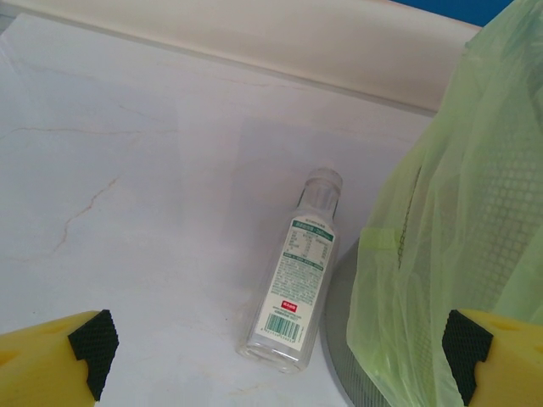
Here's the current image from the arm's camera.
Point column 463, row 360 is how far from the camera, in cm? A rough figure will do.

8 cm.

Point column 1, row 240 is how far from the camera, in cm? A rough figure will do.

30 cm.

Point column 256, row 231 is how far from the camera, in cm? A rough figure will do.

36 cm.

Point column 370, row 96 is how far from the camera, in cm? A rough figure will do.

51 cm.

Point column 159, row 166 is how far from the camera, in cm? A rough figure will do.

37 cm.

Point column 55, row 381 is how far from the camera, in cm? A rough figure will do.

7 cm.

